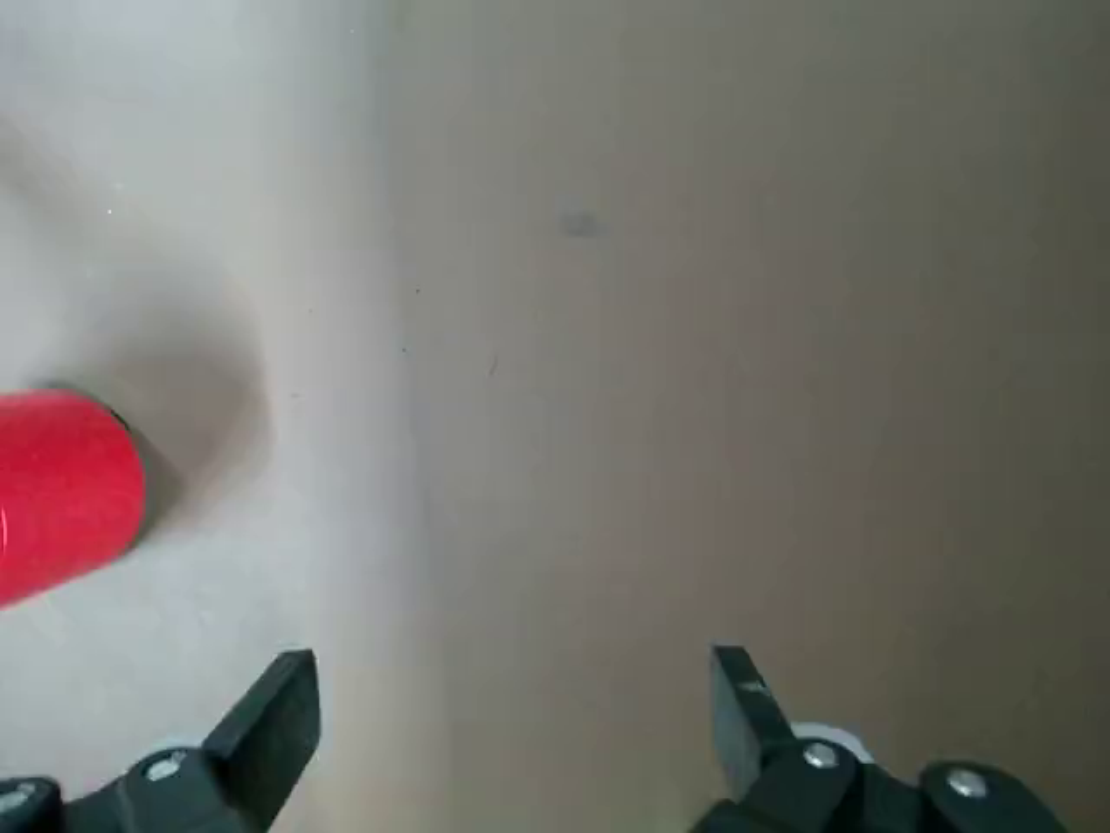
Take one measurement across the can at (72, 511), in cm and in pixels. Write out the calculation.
Real span: about 16.9 cm
Edge pixels: (72, 391), (72, 577)
Span in pixels = 577 - 391 = 186 px
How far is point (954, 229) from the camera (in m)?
0.60
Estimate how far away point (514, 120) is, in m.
0.60
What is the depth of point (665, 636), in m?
0.65
